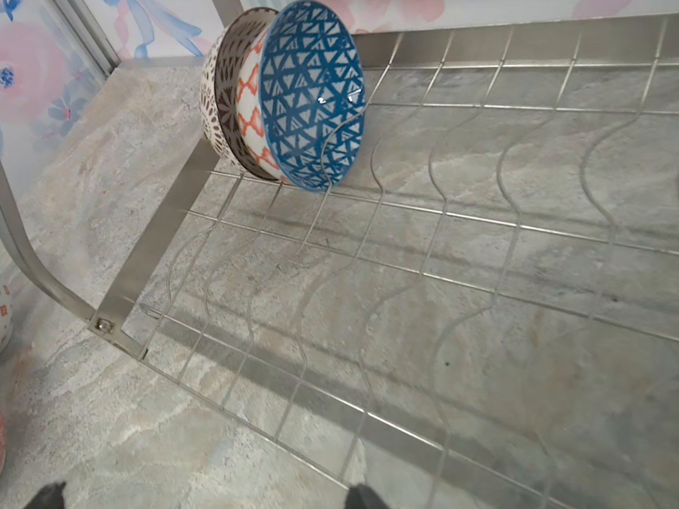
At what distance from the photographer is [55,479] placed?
286 millimetres

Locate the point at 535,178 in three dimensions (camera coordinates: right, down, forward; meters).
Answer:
(0.122, -0.047, 0.343)

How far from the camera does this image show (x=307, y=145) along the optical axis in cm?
35.7

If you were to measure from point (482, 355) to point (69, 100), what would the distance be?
0.652 m

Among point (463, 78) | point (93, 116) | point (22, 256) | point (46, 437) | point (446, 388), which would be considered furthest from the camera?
point (93, 116)

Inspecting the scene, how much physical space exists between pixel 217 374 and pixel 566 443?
203mm

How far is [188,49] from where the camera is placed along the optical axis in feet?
1.874

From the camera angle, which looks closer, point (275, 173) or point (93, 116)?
point (275, 173)

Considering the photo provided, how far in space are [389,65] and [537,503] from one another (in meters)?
0.284

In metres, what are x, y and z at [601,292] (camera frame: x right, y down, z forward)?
(0.137, 0.020, 0.297)

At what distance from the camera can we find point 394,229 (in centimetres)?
34.4

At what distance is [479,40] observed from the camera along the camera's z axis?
0.338m

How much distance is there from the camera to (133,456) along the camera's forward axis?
28.6 centimetres

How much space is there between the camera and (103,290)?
37.5cm

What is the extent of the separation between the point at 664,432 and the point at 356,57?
0.878ft

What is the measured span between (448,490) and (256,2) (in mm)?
468

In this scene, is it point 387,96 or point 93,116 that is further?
point 93,116

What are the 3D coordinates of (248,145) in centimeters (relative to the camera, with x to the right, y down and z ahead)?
(-6.3, -7.0, 29.3)

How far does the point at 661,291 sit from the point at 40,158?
692 millimetres

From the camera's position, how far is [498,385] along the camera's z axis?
0.278 m

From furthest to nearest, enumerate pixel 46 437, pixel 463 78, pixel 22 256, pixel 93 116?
pixel 93 116 > pixel 463 78 > pixel 46 437 > pixel 22 256

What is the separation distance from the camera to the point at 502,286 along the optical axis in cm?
30.8

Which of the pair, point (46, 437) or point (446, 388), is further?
point (46, 437)
